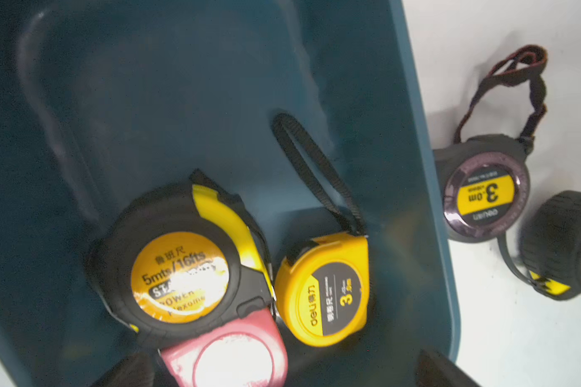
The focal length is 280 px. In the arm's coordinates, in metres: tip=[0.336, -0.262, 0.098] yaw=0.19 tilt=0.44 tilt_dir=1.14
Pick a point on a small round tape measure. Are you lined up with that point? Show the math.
Small round tape measure: at (177, 269)
Where the gripper would land: (233, 281)
Gap right in the image ≈ -0.028 m
Gap up in the image ≈ 0.008 m
Image right, in the arm's axes = (cos(yaw), sin(yaw)) = (cos(0.19), sin(0.19)) = (0.982, 0.189)
Image up, in the arm's axes = (-sin(yaw), cos(yaw)) = (-0.189, 0.982)
Move = gap right · image right + gap up · image up = -0.028 · (0.982, 0.189) + 0.008 · (-0.189, 0.982) = (-0.029, 0.003) m
Target = tip + move = (0.336, -0.262) + (-0.029, 0.003) = (0.307, -0.259) m
Distance to move = √((-0.029)² + 0.003²) = 0.029 m
Lined up (within 0.02 m)? 0.029 ≥ 0.02, so no
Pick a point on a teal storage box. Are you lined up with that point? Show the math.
Teal storage box: at (65, 67)
Where the gripper would land: (233, 281)
Gap right in the image ≈ -0.079 m
Gap up in the image ≈ 0.104 m
Image right, in the arm's axes = (cos(yaw), sin(yaw)) = (cos(0.19), sin(0.19)) = (0.982, 0.189)
Image up, in the arm's axes = (-sin(yaw), cos(yaw)) = (-0.189, 0.982)
Move = gap right · image right + gap up · image up = -0.079 · (0.982, 0.189) + 0.104 · (-0.189, 0.982) = (-0.097, 0.087) m
Target = tip + move = (0.336, -0.262) + (-0.097, 0.087) = (0.239, -0.175) m
Distance to move = √((-0.097)² + 0.087²) = 0.130 m
Lined up (within 0.02 m)? 0.130 ≥ 0.02, so no
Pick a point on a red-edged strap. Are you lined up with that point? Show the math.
Red-edged strap: at (531, 56)
Where the gripper would land: (233, 281)
Gap right in the image ≈ 0.206 m
Gap up in the image ≈ 0.124 m
Image right, in the arm's axes = (cos(yaw), sin(yaw)) = (cos(0.19), sin(0.19)) = (0.982, 0.189)
Image up, in the arm's axes = (-sin(yaw), cos(yaw)) = (-0.189, 0.982)
Move = gap right · image right + gap up · image up = 0.206 · (0.982, 0.189) + 0.124 · (-0.189, 0.982) = (0.179, 0.161) m
Target = tip + move = (0.336, -0.262) + (0.179, 0.161) = (0.515, -0.101) m
Distance to move = √(0.179² + 0.161²) = 0.241 m
Lined up (within 0.02 m)? 0.241 ≥ 0.02, so no
